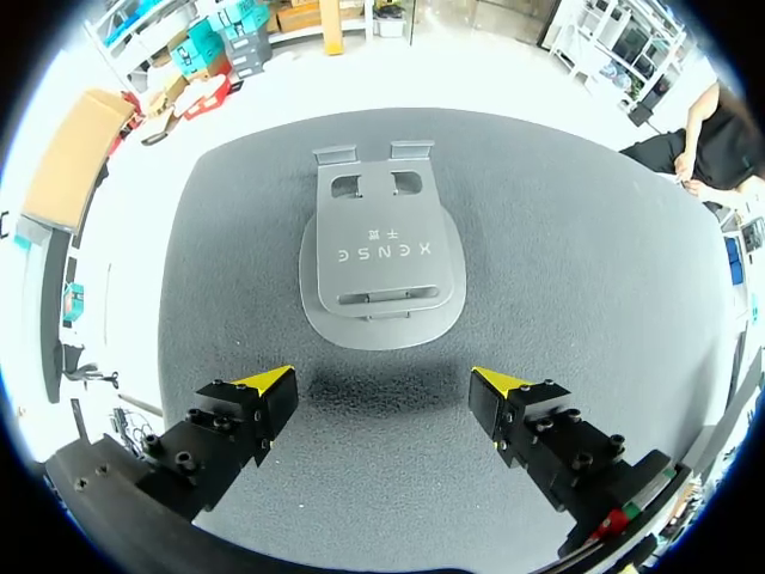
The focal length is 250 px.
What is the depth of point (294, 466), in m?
0.101
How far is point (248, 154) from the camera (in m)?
0.143
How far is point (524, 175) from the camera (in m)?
0.140
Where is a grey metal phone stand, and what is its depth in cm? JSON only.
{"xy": [384, 280], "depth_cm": 10.3}
